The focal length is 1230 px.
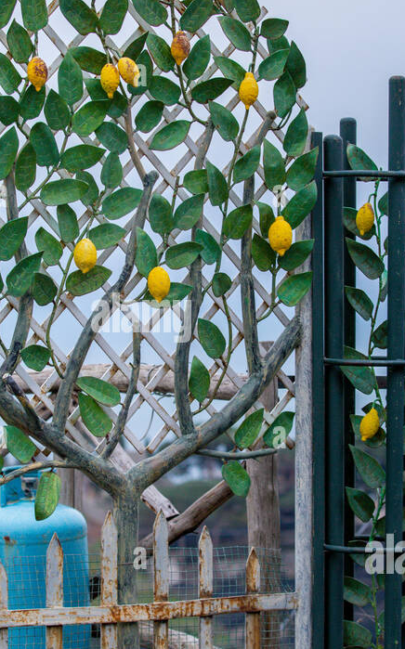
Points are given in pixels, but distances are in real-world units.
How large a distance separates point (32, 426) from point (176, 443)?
0.56m

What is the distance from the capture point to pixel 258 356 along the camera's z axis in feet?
14.9

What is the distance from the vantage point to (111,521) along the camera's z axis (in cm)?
429

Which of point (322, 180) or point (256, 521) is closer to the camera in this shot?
point (322, 180)

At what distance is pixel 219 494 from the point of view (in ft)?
19.1

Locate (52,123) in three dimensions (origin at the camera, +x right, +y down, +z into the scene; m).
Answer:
(-0.51, -0.68, 4.17)

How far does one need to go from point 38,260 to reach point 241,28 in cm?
115

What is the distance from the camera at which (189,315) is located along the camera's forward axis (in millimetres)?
4444

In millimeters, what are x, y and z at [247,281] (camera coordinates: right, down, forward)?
(164, -155, 4497)

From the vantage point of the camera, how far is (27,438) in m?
4.20

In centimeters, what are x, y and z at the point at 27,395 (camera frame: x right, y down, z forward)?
(-61, 25, 423)

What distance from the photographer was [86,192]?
419 centimetres

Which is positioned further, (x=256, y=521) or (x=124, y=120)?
(x=256, y=521)

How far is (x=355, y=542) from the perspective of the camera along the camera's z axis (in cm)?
464

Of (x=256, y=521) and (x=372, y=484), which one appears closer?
(x=372, y=484)

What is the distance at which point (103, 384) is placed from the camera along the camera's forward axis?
4288 mm

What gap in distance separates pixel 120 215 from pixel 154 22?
70cm

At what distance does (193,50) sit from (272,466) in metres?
1.94

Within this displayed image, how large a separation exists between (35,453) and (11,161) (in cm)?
103

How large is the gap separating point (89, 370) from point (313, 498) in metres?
1.68

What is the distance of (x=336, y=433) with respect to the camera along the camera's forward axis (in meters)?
4.55
